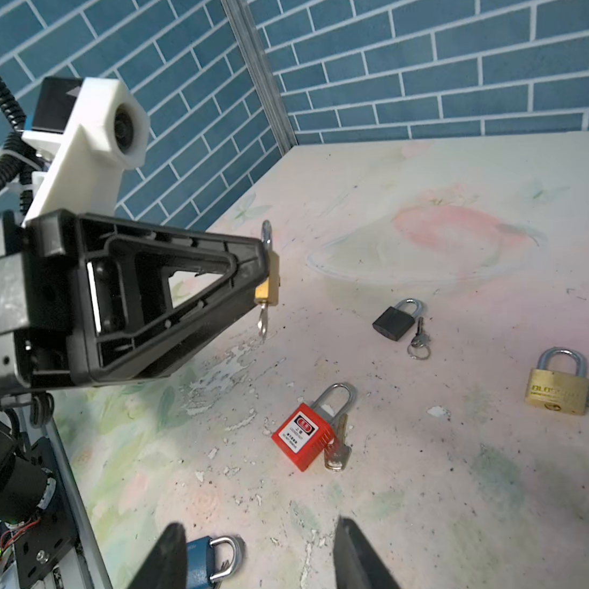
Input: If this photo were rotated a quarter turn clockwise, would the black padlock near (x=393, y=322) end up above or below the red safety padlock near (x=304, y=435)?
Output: below
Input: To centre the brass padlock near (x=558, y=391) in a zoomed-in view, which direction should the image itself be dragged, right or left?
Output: left
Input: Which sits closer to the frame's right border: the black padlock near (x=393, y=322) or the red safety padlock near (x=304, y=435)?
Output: the black padlock
